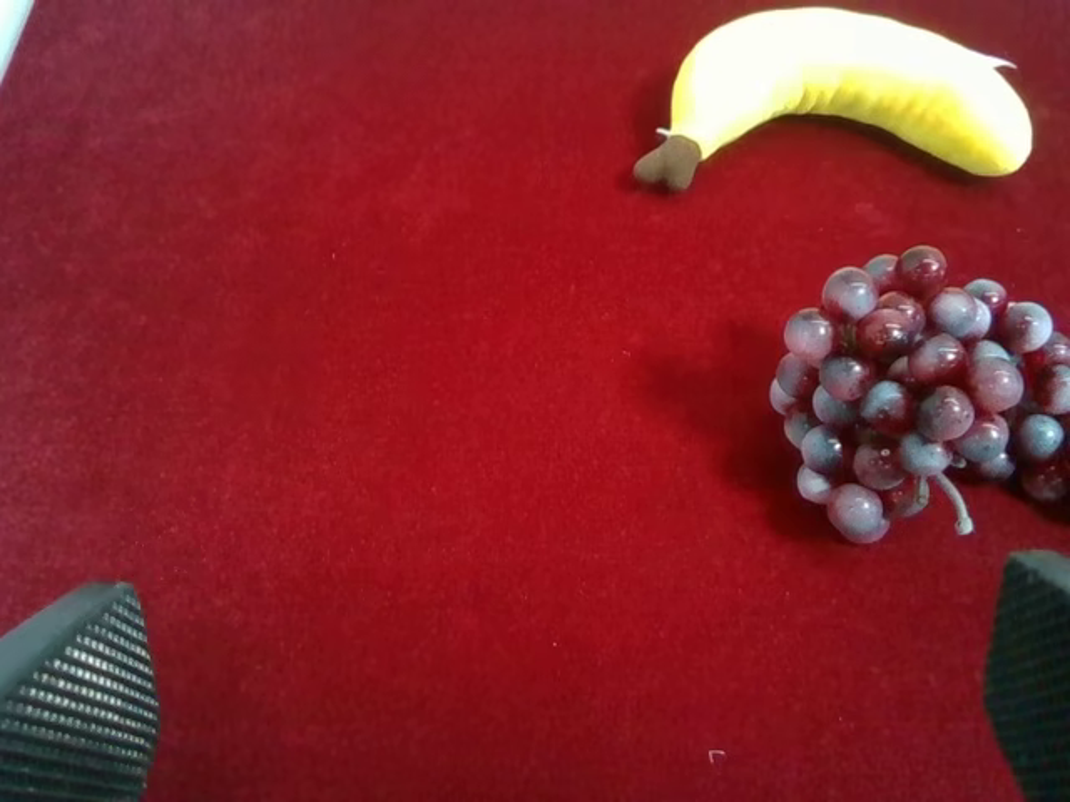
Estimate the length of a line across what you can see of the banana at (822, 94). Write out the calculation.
Physical span ≈ 15.5 cm
Edges: (671, 101), (1012, 87)
Span in the image = √((1012 - 671)² + (101 - 87)²) = 341 px
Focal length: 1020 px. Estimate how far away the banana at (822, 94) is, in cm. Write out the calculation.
Distance from the camera = focal length · physical span / span in the image = 1020 · 15.5 / 341 = 46.4 cm
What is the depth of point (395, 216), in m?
0.475
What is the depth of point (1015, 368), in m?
0.351
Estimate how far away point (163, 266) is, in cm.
45.6
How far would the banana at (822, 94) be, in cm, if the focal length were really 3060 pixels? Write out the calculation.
Distance from the camera = focal length · physical span / span in the image = 3060 · 15.5 / 341 = 139.1 cm
